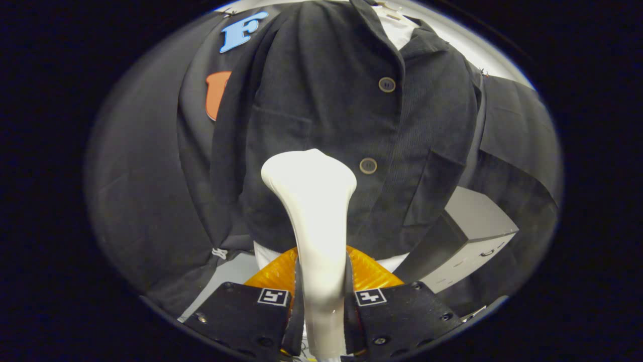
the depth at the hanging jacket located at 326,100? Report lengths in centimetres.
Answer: 16.6 cm.
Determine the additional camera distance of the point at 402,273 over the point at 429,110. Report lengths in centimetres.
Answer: 15.9 cm.
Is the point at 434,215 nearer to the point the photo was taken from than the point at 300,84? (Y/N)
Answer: N.
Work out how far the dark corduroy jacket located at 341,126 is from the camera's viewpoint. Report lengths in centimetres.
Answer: 17.8 cm.
